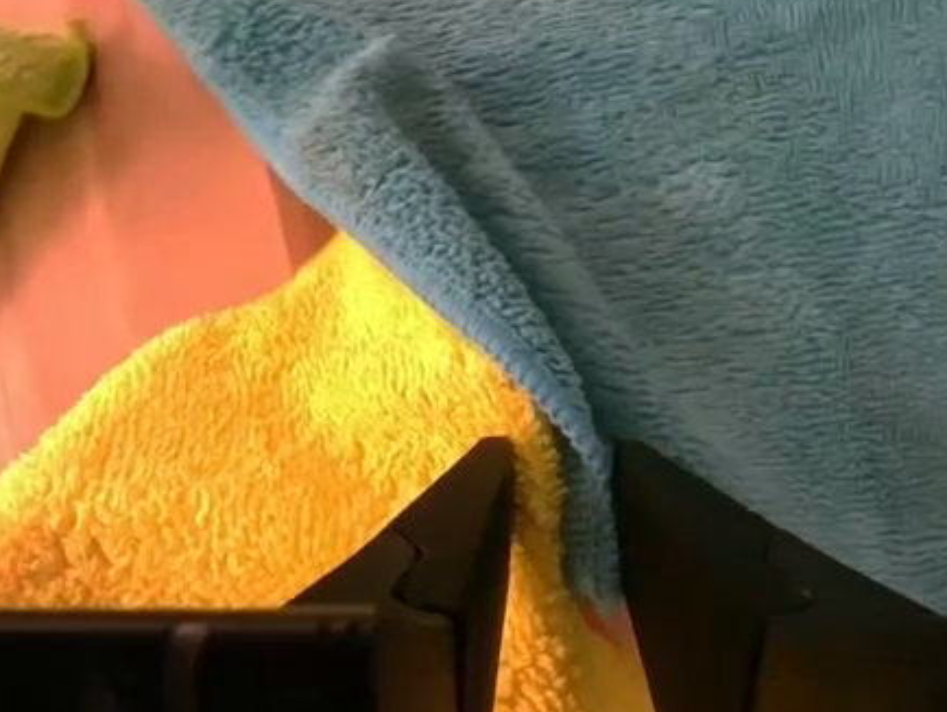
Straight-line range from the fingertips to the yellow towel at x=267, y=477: 5.5 cm.
